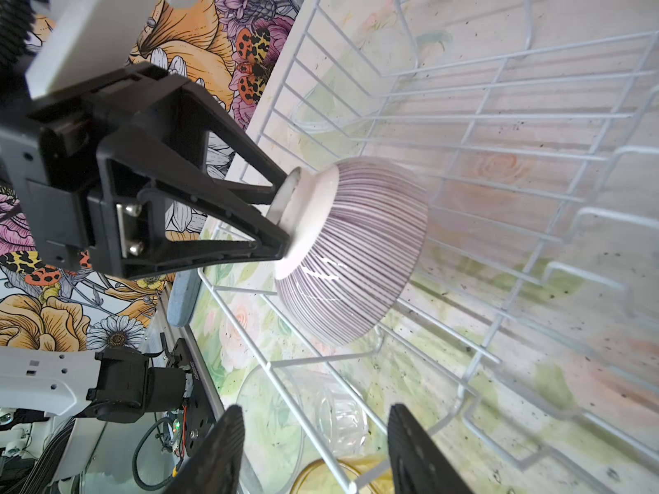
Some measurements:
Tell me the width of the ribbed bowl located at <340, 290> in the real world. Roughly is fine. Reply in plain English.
The span of the ribbed bowl located at <340, 290> from edge to edge is 0.04 metres.
